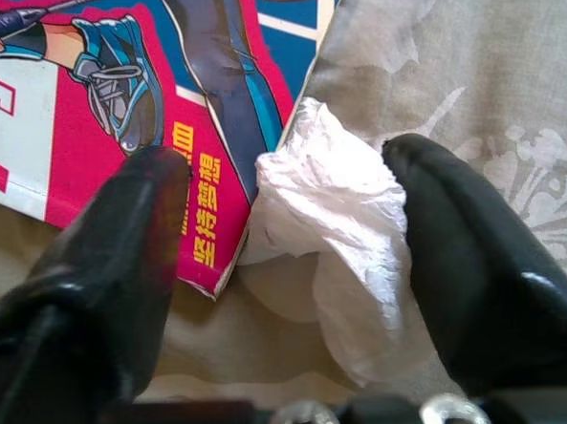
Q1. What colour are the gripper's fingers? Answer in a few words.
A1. Black.

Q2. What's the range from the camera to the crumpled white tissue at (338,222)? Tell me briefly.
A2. I'd estimate 8.0cm.

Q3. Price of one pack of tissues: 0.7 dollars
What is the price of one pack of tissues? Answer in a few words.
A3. 0.7 dollars

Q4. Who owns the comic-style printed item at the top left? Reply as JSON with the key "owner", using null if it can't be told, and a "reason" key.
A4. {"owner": null, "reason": "The photo doesn't show who owns it."}

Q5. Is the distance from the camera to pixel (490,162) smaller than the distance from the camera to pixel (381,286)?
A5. No

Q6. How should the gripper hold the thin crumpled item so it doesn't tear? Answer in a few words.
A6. Gently, with a light grip.

